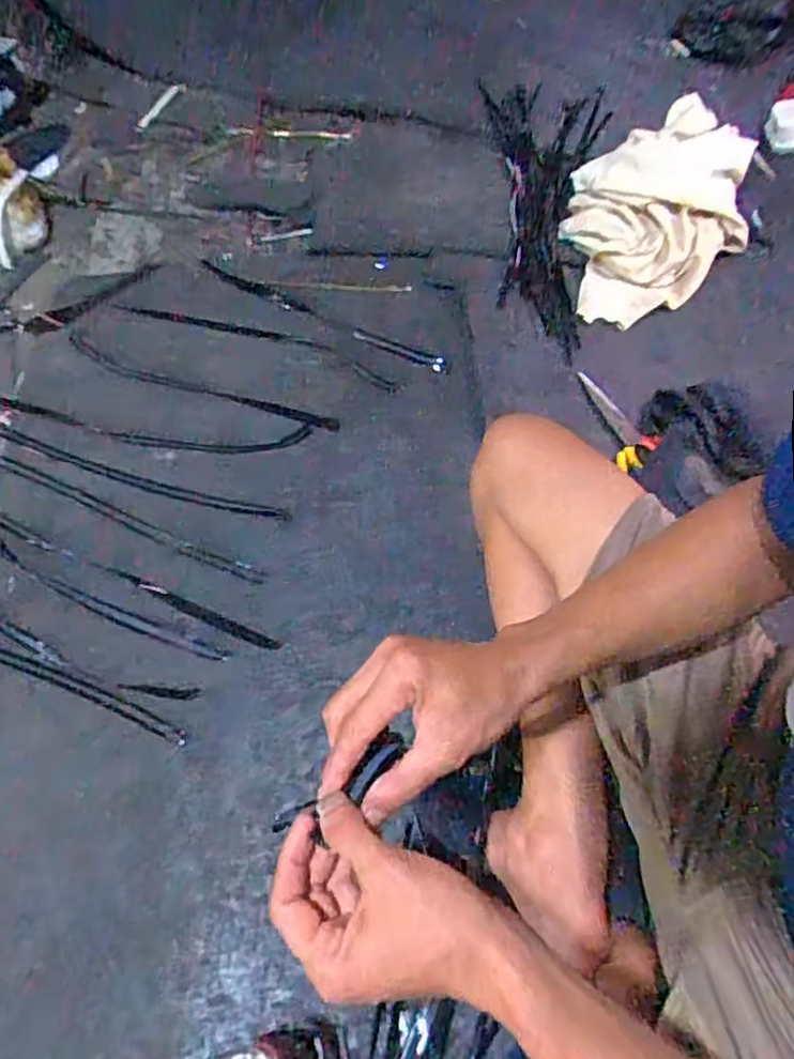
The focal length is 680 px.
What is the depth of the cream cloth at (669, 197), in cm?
95.9
